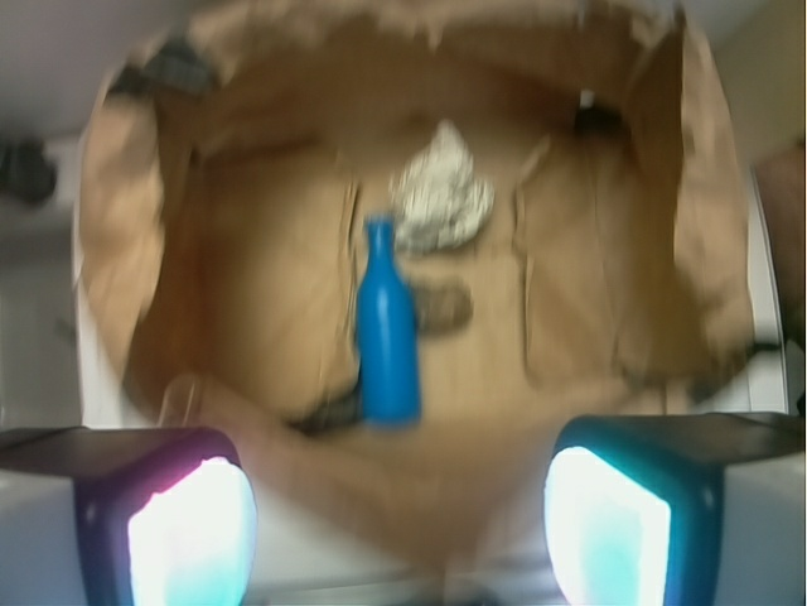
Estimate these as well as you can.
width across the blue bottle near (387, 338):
0.031 meters
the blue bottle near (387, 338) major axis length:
0.111 meters
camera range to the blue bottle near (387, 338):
0.218 meters
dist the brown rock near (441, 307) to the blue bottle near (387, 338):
0.033 meters
